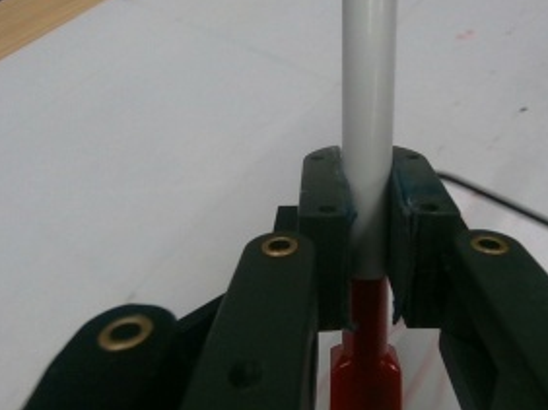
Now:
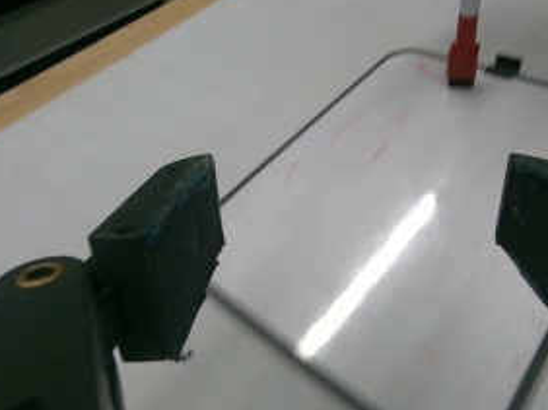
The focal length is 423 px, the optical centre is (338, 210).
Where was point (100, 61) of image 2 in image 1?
out of view
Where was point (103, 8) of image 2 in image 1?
out of view
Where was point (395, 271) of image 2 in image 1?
out of view
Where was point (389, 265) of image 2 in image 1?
out of view
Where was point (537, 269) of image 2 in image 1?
on the gripper
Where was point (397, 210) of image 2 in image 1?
out of view
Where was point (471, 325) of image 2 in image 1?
out of view
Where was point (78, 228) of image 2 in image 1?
out of view
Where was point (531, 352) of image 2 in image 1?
out of view
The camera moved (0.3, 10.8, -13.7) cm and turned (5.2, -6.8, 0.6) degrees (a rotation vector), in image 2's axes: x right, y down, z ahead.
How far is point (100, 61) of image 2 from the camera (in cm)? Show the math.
Match in image 1: out of view, so can't triangulate
Depth ≈ 38.8 cm
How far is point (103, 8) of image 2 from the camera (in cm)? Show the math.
Match in image 1: out of view, so can't triangulate
Depth ≈ 152.5 cm
